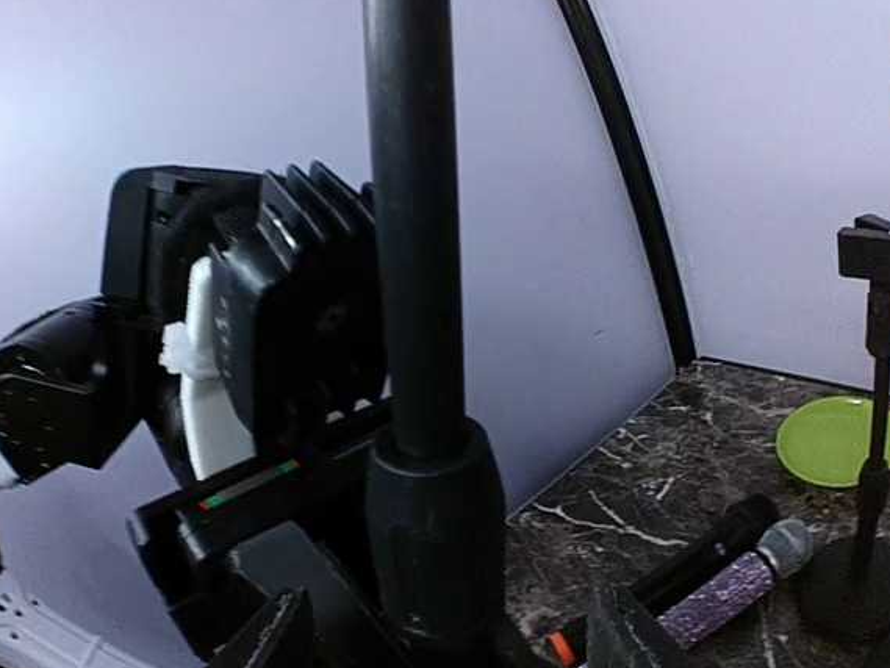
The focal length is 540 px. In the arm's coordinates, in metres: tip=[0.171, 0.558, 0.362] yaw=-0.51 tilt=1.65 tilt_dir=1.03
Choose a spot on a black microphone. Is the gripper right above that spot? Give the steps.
Black microphone: at (735, 534)
Going straight down, the gripper lands at: (450, 616)
Error right in the image ≈ 0.157 m
Error up in the image ≈ 0.260 m
Image right, in the arm's axes = (cos(yaw), sin(yaw)) = (cos(-0.51), sin(-0.51)) = (0.873, -0.488)
Image up, in the arm's axes = (-sin(yaw), cos(yaw)) = (0.488, 0.873)
Move = error right · image right + error up · image up = 0.157 · (0.873, -0.488) + 0.260 · (0.488, 0.873) = (0.264, 0.150) m
Goal = tip + move = (0.171, 0.558) + (0.264, 0.150) = (0.435, 0.708) m
Distance to move = √(0.264² + 0.150²) = 0.304 m
Lined up (within 0.02 m)? 0.304 ≥ 0.02, so no
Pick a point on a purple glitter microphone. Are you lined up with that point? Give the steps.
Purple glitter microphone: at (784, 549)
Going straight down, the gripper lands at: (450, 616)
Error right in the image ≈ 0.186 m
Error up in the image ≈ 0.216 m
Image right, in the arm's axes = (cos(yaw), sin(yaw)) = (cos(-0.51), sin(-0.51)) = (0.873, -0.488)
Image up, in the arm's axes = (-sin(yaw), cos(yaw)) = (0.488, 0.873)
Move = error right · image right + error up · image up = 0.186 · (0.873, -0.488) + 0.216 · (0.488, 0.873) = (0.268, 0.098) m
Goal = tip + move = (0.171, 0.558) + (0.268, 0.098) = (0.439, 0.656) m
Distance to move = √(0.268² + 0.098²) = 0.285 m
Lined up (within 0.02 m)? 0.285 ≥ 0.02, so no
